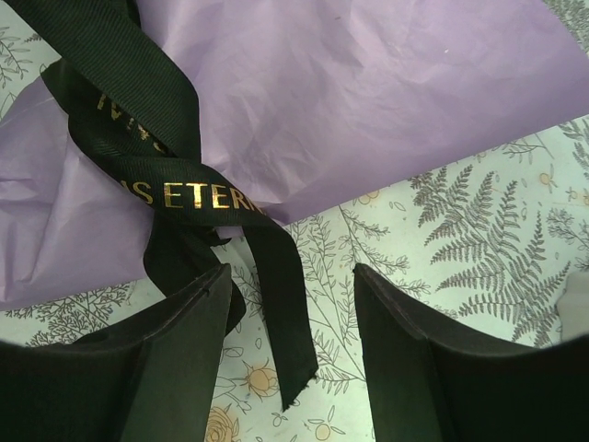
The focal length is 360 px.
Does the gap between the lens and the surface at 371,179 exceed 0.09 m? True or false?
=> true
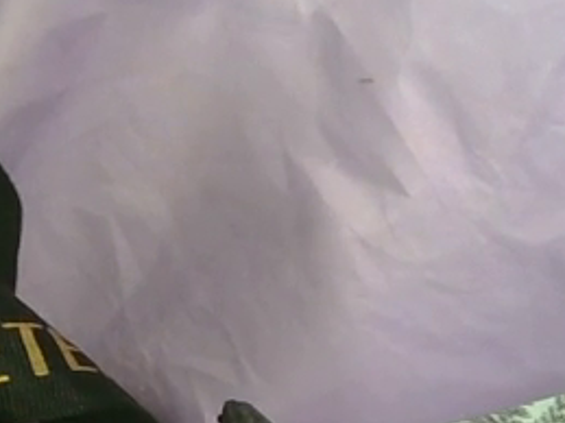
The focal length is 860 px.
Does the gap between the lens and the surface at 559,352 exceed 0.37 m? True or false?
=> false
